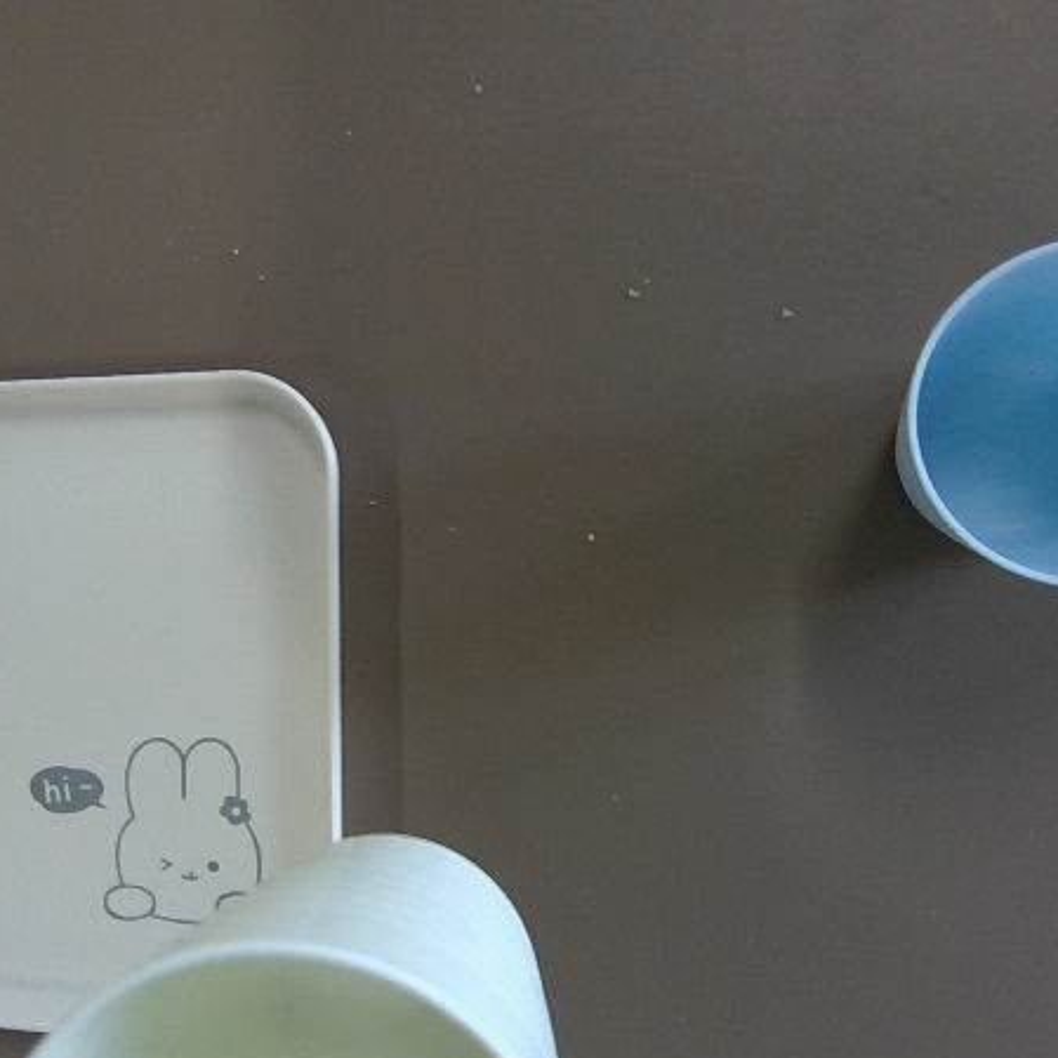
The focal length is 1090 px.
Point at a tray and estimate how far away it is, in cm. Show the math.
Pixel: (27, 613)
Edges: (24, 382), (24, 1028)
Apparent size = 1028 - 382 = 646 px
Actual size ≈ 22.5 cm
Distance from the camera = focal length * actual size / apparent size = 1090 * 22.5 / 646 = 38.0 cm
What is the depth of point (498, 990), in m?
0.18
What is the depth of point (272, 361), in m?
0.36
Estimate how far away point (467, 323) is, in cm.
34.9
